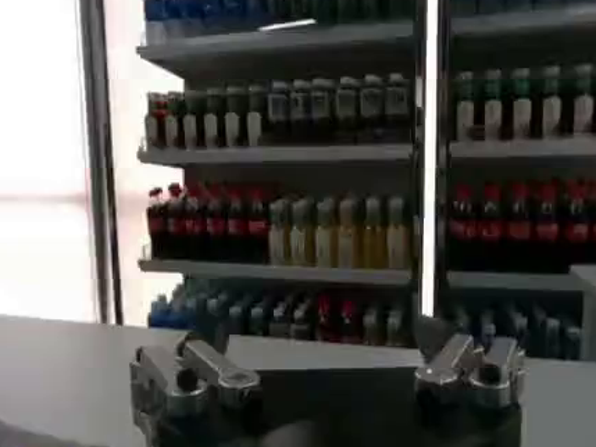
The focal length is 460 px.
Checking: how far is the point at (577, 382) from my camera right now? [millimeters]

approximately 485 millimeters

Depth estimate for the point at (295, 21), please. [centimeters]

approximately 142.2 centimeters

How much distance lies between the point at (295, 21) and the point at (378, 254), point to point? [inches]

approximately 29.8 inches

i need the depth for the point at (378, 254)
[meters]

approximately 1.340 meters

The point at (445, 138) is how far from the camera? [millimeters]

approximately 1167 millimeters

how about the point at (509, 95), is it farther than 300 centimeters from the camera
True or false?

false

